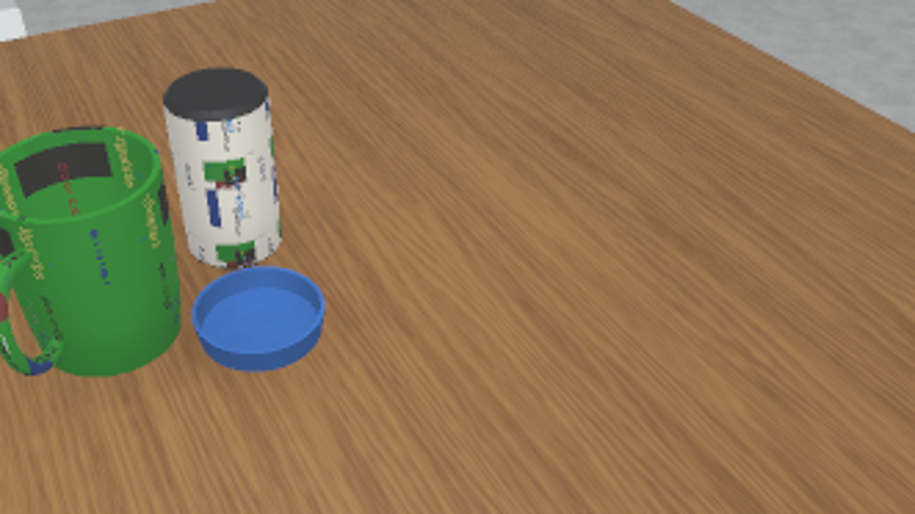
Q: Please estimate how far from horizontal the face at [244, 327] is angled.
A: 0 degrees.
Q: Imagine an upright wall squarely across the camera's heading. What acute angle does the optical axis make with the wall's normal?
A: 38 degrees.
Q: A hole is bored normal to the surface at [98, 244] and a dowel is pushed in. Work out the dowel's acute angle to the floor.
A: 0 degrees.
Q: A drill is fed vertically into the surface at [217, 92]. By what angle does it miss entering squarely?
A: 0 degrees.
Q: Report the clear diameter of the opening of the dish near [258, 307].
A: 8 cm.
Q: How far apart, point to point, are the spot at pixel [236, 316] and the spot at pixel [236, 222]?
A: 6 cm.
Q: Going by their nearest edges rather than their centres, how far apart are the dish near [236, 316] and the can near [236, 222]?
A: 2 cm.
